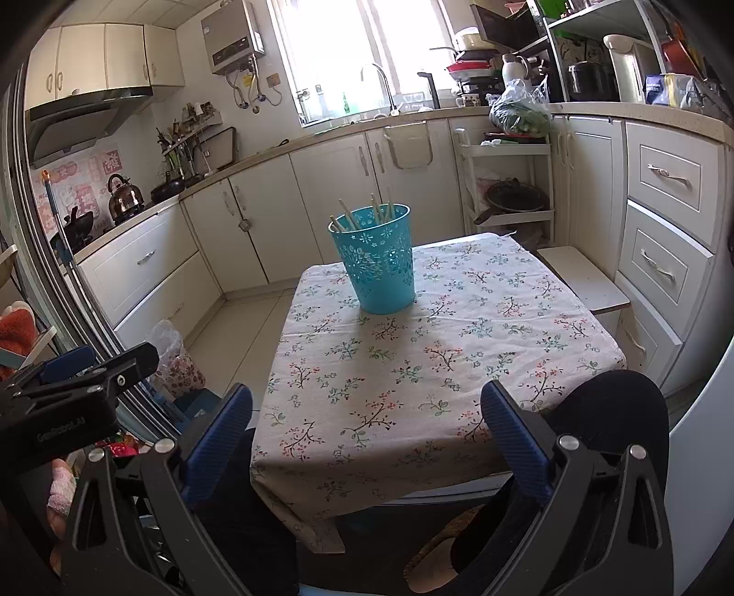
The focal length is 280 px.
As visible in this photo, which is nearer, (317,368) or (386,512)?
(317,368)

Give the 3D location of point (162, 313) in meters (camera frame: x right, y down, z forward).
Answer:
(-1.026, 0.030, 1.146)

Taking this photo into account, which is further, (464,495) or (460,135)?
(460,135)

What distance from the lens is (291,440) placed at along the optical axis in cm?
29.7

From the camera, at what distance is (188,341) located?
51.97 inches

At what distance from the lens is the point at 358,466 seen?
0.270 m

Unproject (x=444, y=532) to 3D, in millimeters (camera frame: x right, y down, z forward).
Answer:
(154, 446, 410)

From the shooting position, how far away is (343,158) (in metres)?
1.134

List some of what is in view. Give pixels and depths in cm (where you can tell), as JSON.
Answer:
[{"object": "kettle", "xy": [123, 197]}, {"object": "turquoise perforated basket", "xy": [379, 262], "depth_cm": 41.3}, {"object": "floral tablecloth", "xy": [436, 358], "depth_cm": 36.3}, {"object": "white tiered cart", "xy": [505, 184], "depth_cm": 102.1}]

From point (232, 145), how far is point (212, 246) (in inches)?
28.49

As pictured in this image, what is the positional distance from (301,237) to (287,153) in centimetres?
43.7

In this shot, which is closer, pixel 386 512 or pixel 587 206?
pixel 386 512

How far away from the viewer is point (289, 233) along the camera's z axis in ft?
4.515

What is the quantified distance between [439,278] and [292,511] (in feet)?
1.520

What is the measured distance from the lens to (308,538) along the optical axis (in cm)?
26.6

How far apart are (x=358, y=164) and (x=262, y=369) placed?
97.0cm

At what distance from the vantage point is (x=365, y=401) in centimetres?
32.9

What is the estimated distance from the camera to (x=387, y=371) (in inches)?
14.36
